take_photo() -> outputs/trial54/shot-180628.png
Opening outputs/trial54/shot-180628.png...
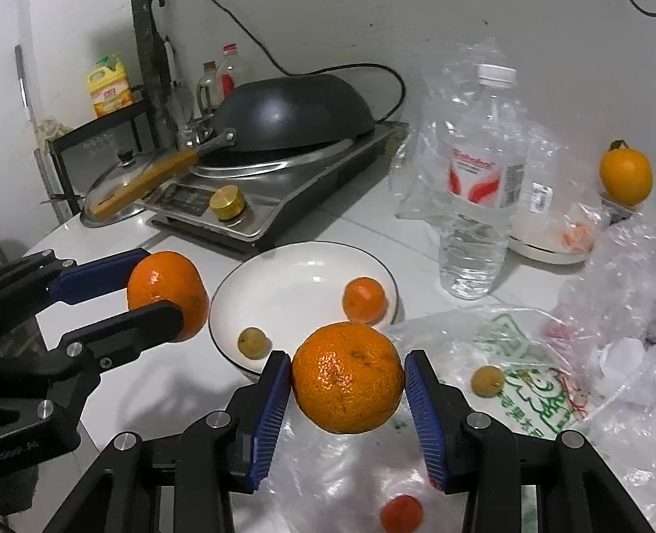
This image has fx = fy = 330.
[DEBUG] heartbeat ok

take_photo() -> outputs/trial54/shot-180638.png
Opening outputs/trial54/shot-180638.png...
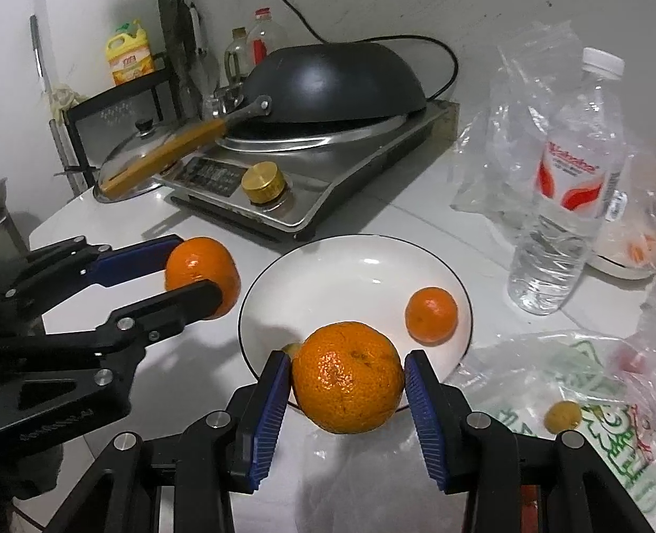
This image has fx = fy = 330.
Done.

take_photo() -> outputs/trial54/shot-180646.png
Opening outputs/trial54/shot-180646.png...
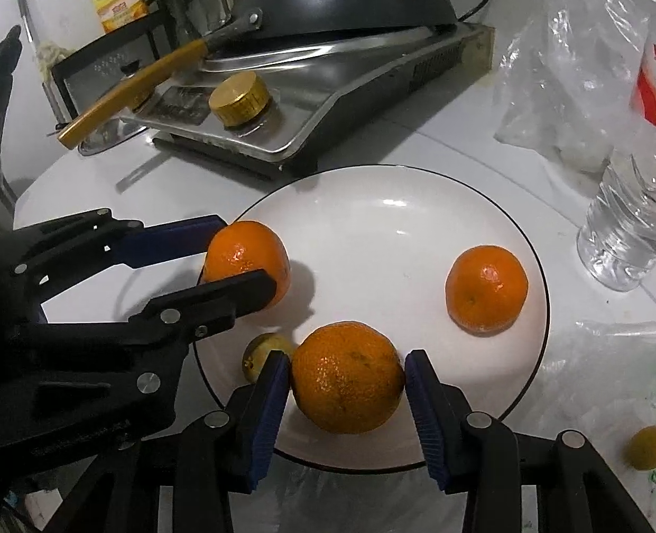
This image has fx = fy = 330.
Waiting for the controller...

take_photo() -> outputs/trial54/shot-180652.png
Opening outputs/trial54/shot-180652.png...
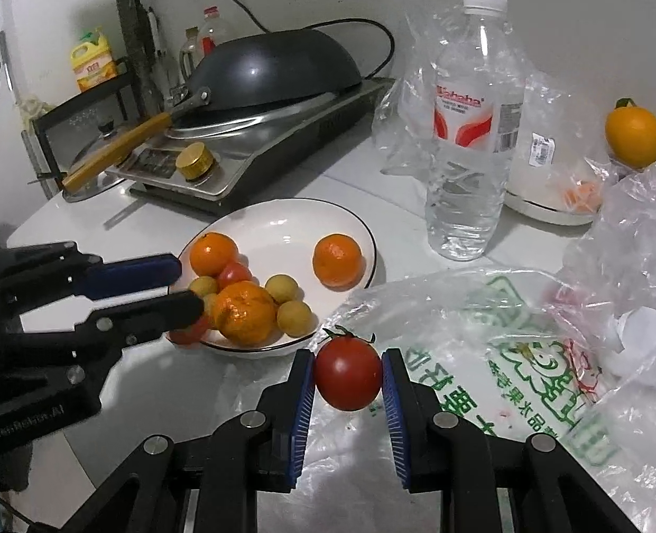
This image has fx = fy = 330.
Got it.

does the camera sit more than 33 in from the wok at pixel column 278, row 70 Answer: no
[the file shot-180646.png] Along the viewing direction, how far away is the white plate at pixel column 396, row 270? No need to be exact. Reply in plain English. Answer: I'd estimate 7 in.
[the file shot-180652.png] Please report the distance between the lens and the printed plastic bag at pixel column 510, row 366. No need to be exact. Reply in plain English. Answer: The depth is 8 in.
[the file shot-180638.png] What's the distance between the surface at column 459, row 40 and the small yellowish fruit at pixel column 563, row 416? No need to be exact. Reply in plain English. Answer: My estimate is 23 in.
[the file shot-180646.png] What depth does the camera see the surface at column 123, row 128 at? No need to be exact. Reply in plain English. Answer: It's roughly 18 in from the lens.
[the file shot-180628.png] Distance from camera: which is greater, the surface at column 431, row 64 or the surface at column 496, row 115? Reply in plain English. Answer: That would be the surface at column 431, row 64.
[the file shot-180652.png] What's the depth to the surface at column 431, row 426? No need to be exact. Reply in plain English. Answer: 3 in.
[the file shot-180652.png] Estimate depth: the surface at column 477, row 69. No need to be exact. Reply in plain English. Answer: 7 in.
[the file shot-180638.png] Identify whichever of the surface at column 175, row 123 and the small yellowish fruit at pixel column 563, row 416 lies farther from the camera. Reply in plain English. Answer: The surface at column 175, row 123 is the more distant one.
